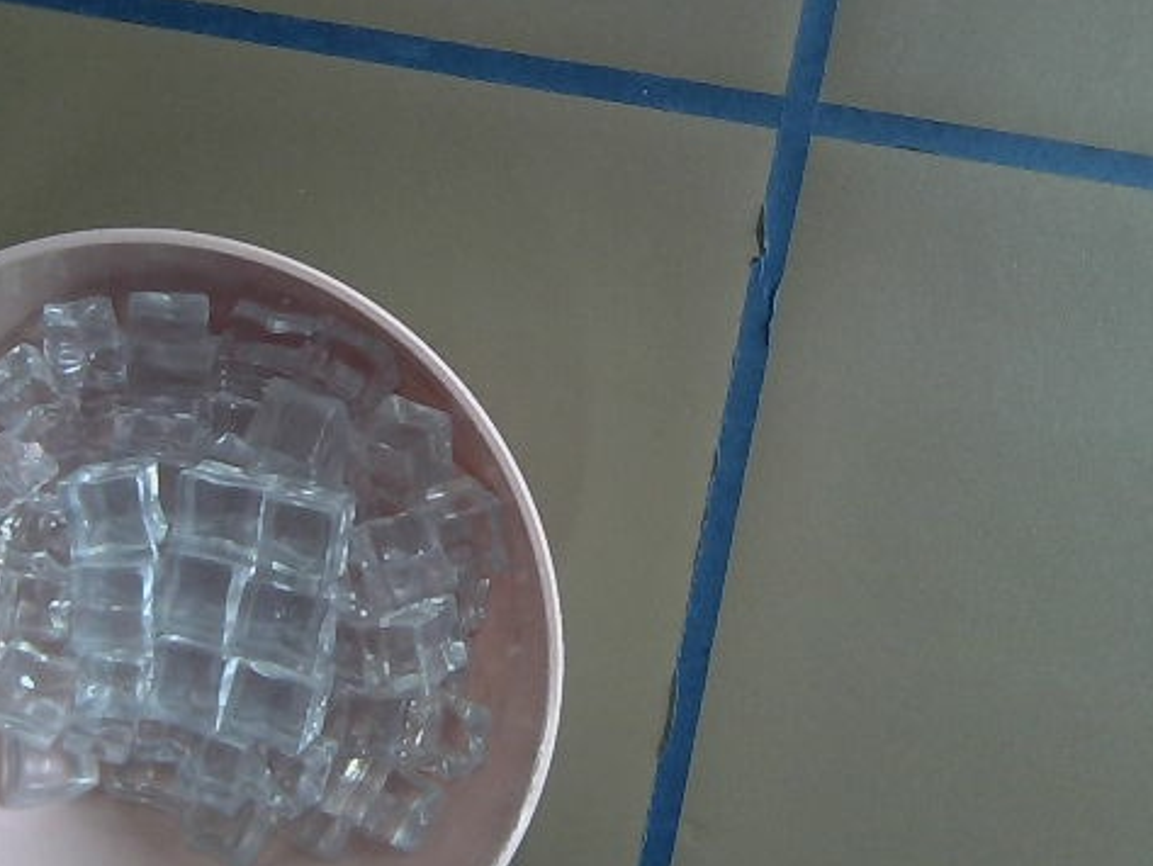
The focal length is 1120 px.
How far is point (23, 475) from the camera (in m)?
0.316
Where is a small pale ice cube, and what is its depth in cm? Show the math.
Location: (35, 774)
Edges: (2, 769), (99, 774)
Span in the image = sqrt((99 - 2)^2 + (774 - 769)^2) = 97 px
Real span: about 2.7 cm
Depth = focal length * real span / span in the image = 1120 * 2.7 / 97 = 31.2 cm
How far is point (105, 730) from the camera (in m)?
0.320
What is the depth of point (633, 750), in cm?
36.3
